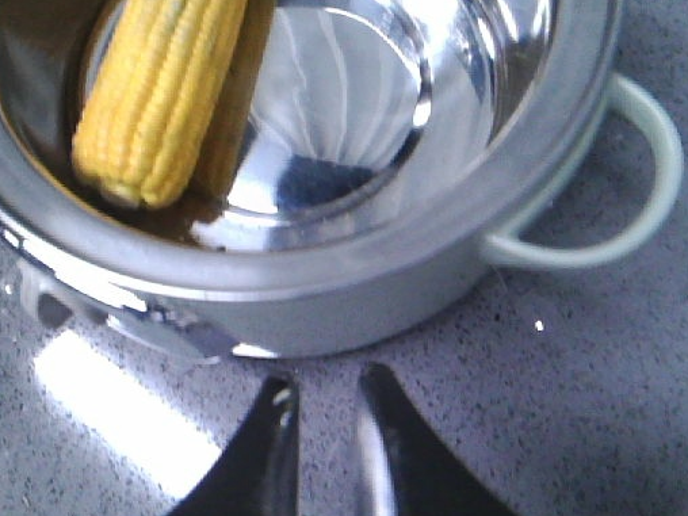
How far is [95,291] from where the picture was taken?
0.674ft

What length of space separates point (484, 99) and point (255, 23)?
12.1 centimetres

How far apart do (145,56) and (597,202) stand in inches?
8.83

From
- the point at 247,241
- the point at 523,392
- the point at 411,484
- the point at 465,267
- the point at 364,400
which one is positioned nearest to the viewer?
the point at 411,484

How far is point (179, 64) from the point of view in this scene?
0.256m

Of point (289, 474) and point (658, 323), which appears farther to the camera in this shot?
point (658, 323)

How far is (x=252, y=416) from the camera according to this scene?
96 mm

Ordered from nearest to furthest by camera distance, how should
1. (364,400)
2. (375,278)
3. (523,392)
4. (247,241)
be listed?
1. (364,400)
2. (375,278)
3. (247,241)
4. (523,392)

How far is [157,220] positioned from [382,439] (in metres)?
0.214

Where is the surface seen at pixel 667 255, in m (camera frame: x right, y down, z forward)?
(0.155, -0.002, 0.327)

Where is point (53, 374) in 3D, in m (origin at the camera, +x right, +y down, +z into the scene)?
(-0.139, 0.055, 0.315)

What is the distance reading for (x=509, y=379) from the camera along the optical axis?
12.29 inches

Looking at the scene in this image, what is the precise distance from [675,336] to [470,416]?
0.102 m

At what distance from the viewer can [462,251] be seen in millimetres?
199

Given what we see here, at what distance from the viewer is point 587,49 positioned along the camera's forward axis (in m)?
0.206

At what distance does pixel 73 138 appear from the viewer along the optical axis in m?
0.256

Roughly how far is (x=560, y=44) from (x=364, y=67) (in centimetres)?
12.6

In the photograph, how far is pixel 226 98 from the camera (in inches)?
12.30

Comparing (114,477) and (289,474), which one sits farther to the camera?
(114,477)

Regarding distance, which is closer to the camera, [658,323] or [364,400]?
[364,400]

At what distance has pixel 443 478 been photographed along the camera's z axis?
8.0 cm

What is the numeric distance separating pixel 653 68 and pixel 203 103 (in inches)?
9.40

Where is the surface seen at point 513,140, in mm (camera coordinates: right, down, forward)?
(52, -36, 204)
